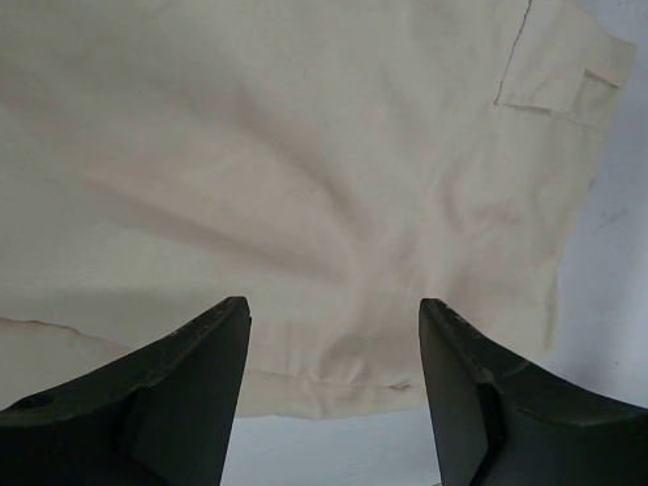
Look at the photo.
Input: Please identify which of point column 159, row 360 and point column 496, row 331 is nearest the camera. Reply in plain English.
Output: Point column 159, row 360, it seems.
Input: Find the distance between point column 608, row 207 and the camera. Reply in plain English.
Output: About 43.4 centimeters from the camera.
Input: Give the depth of point column 294, row 278 relative to the camera. Reply in plain English.
Output: 28.3 centimeters.
Input: What distance separates point column 317, row 39 from the camera? Reply in plain English.
Output: Somewhere near 22.3 centimeters.
Input: Need depth of point column 372, row 335 from the camera. Reply in plain English.
Output: Close to 30.0 centimeters.
Input: Point column 642, row 78 is how far from the camera? Reply in plain English.
Output: That's 42.0 centimeters.
